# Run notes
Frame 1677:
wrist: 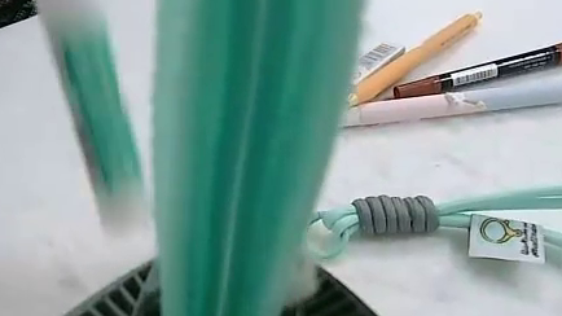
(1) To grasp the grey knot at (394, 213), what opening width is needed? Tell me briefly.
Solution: A grasp on the grey knot at (394, 213) requires a jaw opening of about 1.8 centimetres.
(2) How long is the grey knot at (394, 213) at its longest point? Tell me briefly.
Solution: The true length of the grey knot at (394, 213), not its pixel size, is 3.6 centimetres.
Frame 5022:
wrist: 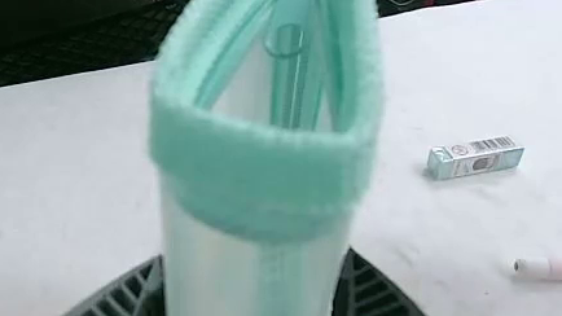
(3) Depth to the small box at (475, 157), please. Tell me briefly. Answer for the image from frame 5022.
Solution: Looking through the camera, the small box at (475, 157) is about 37.2 centimetres away.
